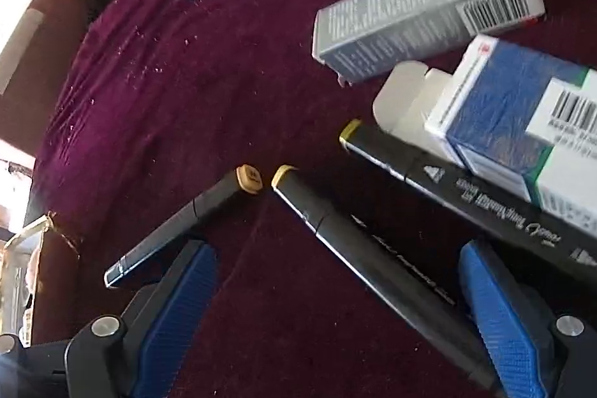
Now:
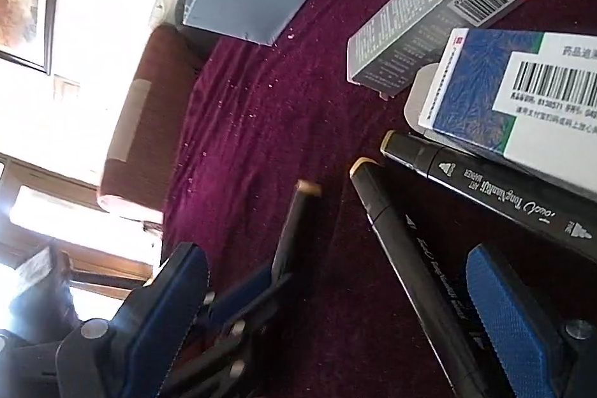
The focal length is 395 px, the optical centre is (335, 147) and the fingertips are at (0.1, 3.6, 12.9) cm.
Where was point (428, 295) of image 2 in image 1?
[400, 289]
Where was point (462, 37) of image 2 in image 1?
[489, 46]
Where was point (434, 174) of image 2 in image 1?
[413, 177]
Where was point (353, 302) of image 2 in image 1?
[280, 302]
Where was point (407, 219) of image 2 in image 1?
[356, 219]
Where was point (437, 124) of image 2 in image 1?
[453, 131]
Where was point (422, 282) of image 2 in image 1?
[389, 276]
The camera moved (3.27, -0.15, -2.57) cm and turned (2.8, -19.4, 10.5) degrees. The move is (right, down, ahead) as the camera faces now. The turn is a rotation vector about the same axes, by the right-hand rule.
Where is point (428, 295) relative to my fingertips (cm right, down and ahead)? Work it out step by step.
Same point in image 1: (400, 289)
Lens distortion: large, but it has little effect on this depth
With the camera's turn undone = (400, 289) rotated by (-2.8, 19.4, -10.5) degrees = (587, 303)
Parallax in x = 587 - 428 = 159 px
Pixels from centre = 587 - 335 = 252 px
Depth = (focal length × move right - pixels from centre × move ahead) / parallax = (395 × 3.27 - 252 × (-2.57)) / 159 = (1291.65 - (-647.64)) / 159 = 1939.29 / 159 = 12.2 cm
Right of the camera ≈ 3.1 cm
Down from the camera ≈ 4.9 cm
Offset = (right, down, depth) - fingertips = (3.1, 4.9, 12.2) - (0.1, 3.6, 12.9) = (3.0, 1.3, -0.7) cm
Is that point where the fingertips would close? maybe
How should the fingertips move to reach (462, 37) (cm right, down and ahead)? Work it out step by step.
Same point in image 1: (489, 46)
Lens distortion: large, but it has little effect on this depth
With the camera's turn undone = (489, 46) rotated by (-2.8, 19.4, -10.5) degrees = (643, 2)
Parallax in x = 643 - 462 = 181 px
Pixels from centre = 643 - 335 = 308 px
Depth = (focal length × move right - pixels from centre × move ahead) / parallax = (395 × 3.27 - 308 × (-2.57)) / 181 = (1291.65 - (-791.56)) / 181 = 2083.21 / 181 = 11.5 cm
Right of the camera ≈ 4.0 cm
Down from the camera ≈ -3.4 cm
Offset = (right, down, depth) - fingertips = (4.0, -3.4, 11.5) - (0.1, 3.6, 12.9) = (3.9, -7.0, -1.4) cm
Is that point where the fingertips would close? no
